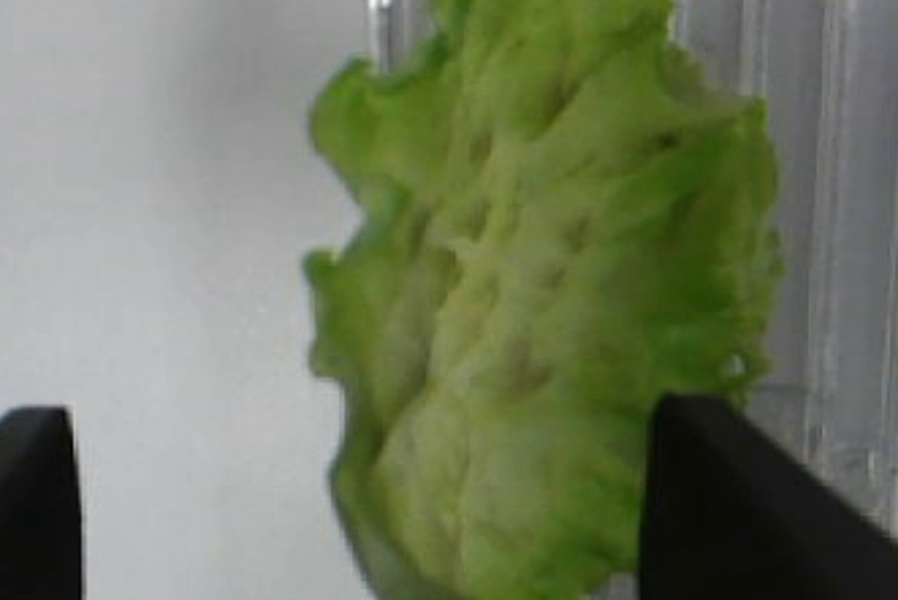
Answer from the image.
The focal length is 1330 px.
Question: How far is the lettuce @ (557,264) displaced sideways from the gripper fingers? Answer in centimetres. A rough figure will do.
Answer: The left-right offset of the lettuce @ (557,264) with respect to the end effector is 3 centimetres to the right.

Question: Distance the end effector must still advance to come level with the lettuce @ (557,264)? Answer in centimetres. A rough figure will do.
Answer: The forward distance from the fingertips along the gripper's pointing direction to the lettuce @ (557,264) is 5 centimetres.

